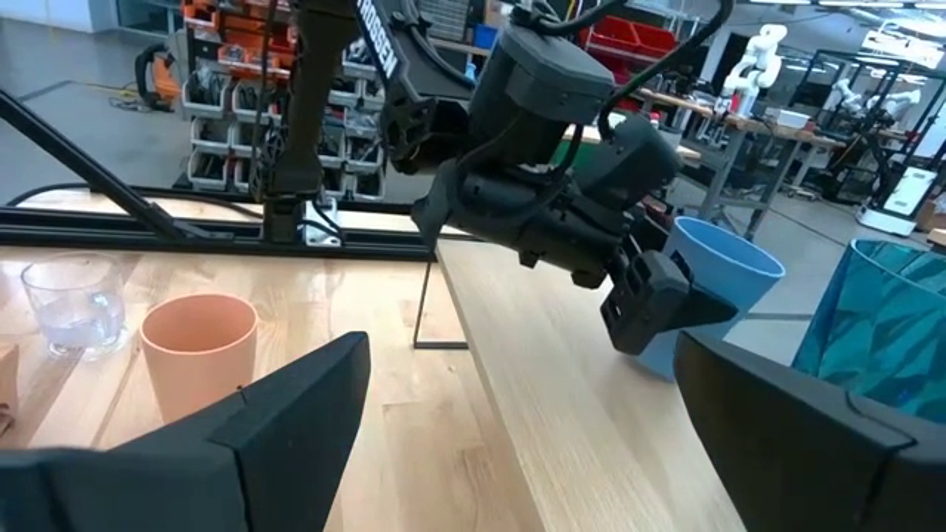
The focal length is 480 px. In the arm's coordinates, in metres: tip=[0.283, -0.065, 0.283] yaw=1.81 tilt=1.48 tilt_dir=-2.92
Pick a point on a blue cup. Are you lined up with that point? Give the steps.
Blue cup: pixel (736, 272)
Going straight down, the gripper lands: below the image
Error right in the image ≈ 0.171 m
Error up in the image ≈ 0.187 m
Image right, in the arm's axes = (cos(yaw), sin(yaw)) = (cos(1.81), sin(1.81)) = (-0.237, 0.972)
Image up, in the arm's axes = (-sin(yaw), cos(yaw)) = (-0.972, -0.237)
Move = error right × image right + error up × image up = 0.171 × (-0.237, 0.972) + 0.187 × (-0.972, -0.237) = (-0.222, 0.122) m
New position = tip + move = (0.283, -0.065) + (-0.222, 0.122) = (0.061, 0.057) m
Length of the move = √((-0.222)² + 0.122²) = 0.253 m
Lined up (within 0.02 m)? 0.253 ≥ 0.02, so no
